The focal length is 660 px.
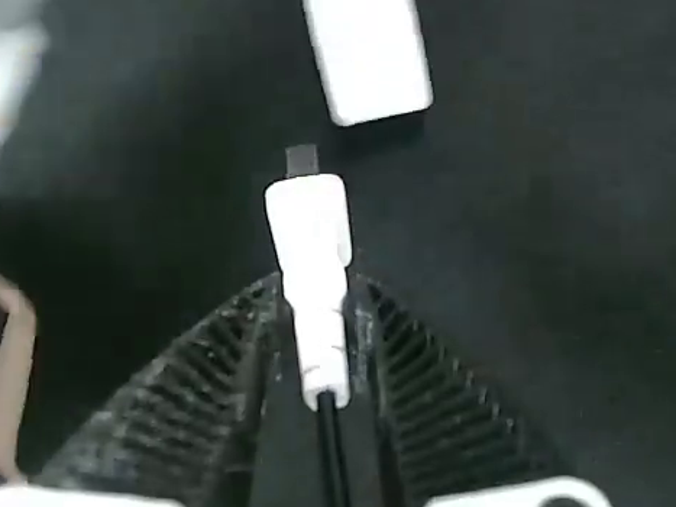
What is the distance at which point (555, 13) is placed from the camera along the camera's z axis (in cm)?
22.0

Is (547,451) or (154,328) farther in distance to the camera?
(154,328)

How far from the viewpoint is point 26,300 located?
24.9 centimetres

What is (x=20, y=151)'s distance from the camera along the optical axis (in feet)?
0.78

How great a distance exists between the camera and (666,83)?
22.2cm

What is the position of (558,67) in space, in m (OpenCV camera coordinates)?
(0.076, -0.064, 0.223)

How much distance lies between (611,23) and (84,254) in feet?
0.67

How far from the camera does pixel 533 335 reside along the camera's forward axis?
24.1cm

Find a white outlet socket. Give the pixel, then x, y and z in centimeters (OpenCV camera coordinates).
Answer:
[366,34], at (0.9, -7.1, 20.7)

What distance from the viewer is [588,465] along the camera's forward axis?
250 mm

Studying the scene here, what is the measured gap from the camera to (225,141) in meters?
0.23

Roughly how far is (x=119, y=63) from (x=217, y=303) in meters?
0.09

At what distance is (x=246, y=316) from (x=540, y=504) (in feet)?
0.20

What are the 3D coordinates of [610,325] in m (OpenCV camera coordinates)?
(0.099, 0.026, 0.239)

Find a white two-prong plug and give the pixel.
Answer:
[309,226]

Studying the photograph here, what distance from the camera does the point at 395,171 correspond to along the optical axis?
0.762 feet

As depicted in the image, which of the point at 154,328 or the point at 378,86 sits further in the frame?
the point at 154,328

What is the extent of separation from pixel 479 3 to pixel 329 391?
155mm

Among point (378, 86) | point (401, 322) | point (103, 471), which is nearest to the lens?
point (103, 471)
